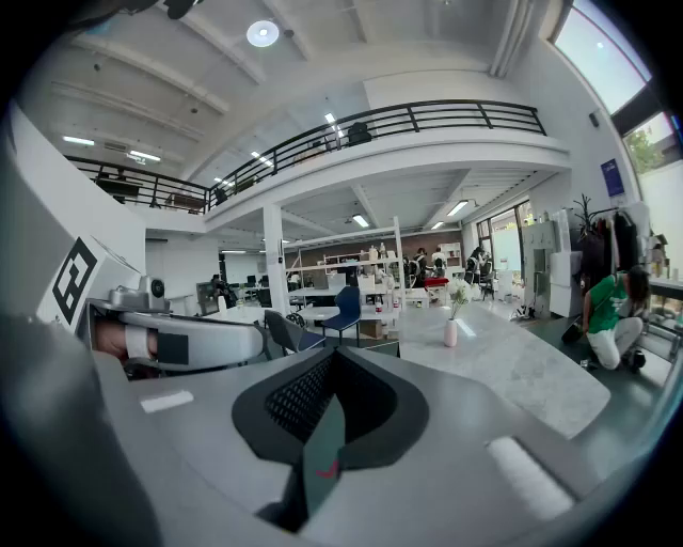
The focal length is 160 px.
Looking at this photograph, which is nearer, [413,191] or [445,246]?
[413,191]

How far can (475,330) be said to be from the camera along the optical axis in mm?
673

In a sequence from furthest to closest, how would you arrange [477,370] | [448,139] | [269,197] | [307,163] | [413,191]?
1. [413,191]
2. [269,197]
3. [307,163]
4. [448,139]
5. [477,370]

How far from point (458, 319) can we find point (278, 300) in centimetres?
260.0

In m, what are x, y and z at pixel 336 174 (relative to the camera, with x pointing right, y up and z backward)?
(-0.031, 1.403, -2.176)

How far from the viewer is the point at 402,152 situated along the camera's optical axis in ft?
6.03

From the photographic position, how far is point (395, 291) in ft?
6.92

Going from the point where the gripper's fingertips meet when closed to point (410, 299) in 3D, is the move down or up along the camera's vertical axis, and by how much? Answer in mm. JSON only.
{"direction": "down", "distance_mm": 434}

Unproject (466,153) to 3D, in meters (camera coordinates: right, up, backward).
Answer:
(1.712, 1.564, -1.542)

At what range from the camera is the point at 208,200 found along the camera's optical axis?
3.69 m

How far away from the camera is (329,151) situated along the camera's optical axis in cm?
239.1

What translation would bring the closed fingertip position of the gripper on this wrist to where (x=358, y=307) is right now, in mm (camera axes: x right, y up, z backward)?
(254, -422, -1939)

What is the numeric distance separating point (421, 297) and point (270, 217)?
114.66 inches

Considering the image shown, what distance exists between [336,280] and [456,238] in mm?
4591

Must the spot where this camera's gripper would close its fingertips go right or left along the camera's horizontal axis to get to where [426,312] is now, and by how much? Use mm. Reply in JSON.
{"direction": "right", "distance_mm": 654}

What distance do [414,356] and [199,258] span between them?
6.16m

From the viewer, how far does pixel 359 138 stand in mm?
2254

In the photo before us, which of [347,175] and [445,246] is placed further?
[445,246]

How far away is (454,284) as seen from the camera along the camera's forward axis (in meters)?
0.60

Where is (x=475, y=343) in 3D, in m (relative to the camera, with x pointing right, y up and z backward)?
(0.616, -0.330, -0.566)

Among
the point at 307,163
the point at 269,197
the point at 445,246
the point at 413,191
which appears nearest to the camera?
the point at 307,163

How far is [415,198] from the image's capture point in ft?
11.70

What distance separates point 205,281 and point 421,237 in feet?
24.34

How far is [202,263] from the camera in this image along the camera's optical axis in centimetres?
440.9

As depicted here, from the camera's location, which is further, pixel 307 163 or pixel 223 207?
pixel 223 207

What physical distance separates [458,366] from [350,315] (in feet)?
5.59

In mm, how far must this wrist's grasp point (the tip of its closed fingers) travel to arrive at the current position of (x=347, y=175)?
2465
